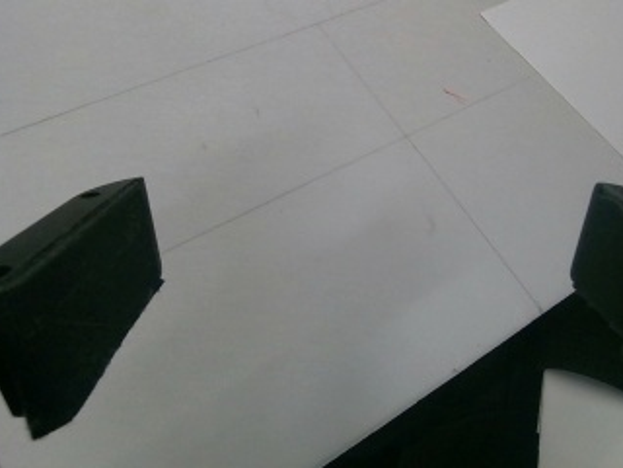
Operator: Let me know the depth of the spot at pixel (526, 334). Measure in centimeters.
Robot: 18.5cm from the camera.
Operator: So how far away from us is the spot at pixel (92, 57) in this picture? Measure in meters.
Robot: About 0.228m from the camera.
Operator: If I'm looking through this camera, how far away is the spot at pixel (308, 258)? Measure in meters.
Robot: Looks like 0.187m.
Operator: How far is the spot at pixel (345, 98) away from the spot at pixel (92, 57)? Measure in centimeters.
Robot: Around 13.6cm, point to point.
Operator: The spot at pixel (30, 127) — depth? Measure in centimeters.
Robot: About 20.8cm from the camera.
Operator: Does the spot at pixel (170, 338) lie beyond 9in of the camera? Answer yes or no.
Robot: No
